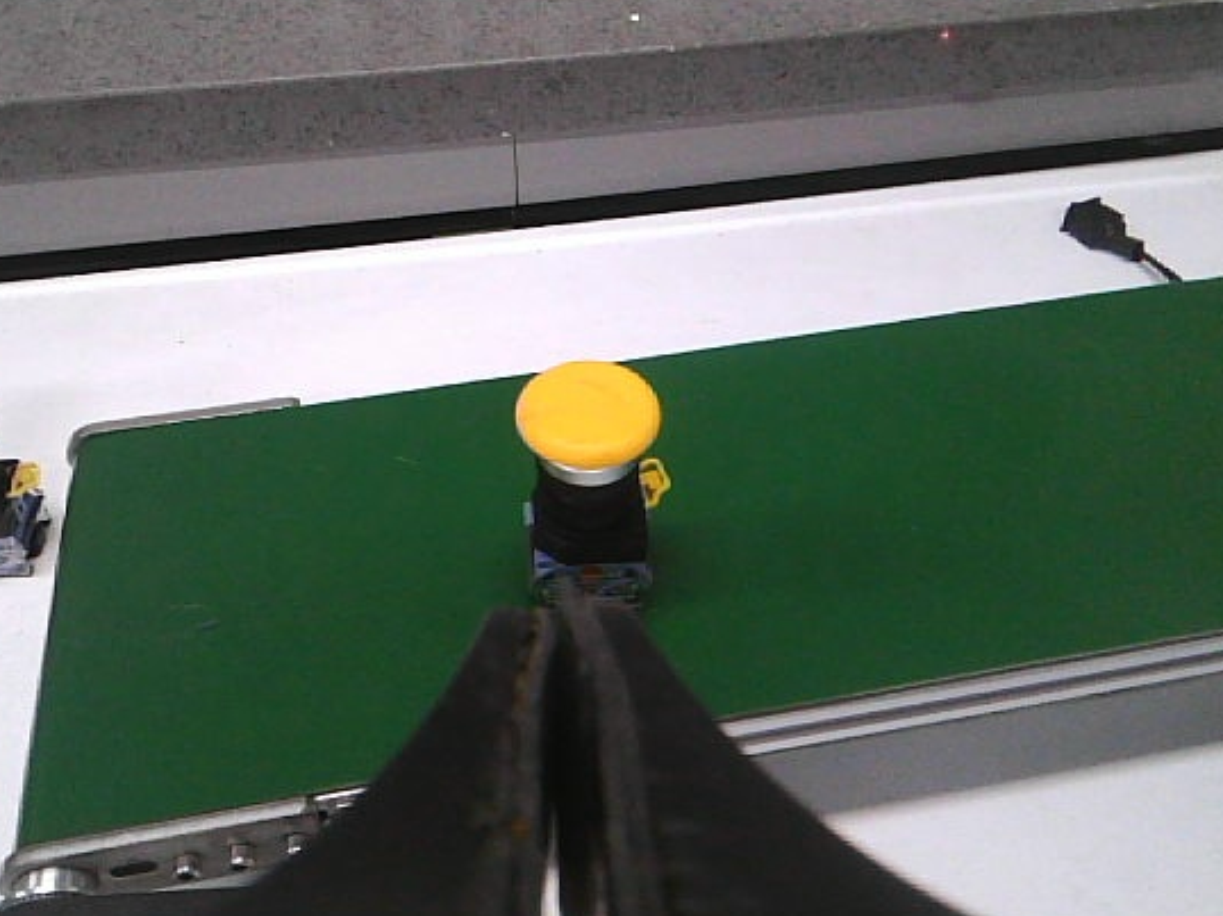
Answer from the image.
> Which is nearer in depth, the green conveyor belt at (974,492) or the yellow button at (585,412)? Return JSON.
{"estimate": "yellow button"}
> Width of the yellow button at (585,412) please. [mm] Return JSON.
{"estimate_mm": 38}
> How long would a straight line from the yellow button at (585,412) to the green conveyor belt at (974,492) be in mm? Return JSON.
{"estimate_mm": 152}
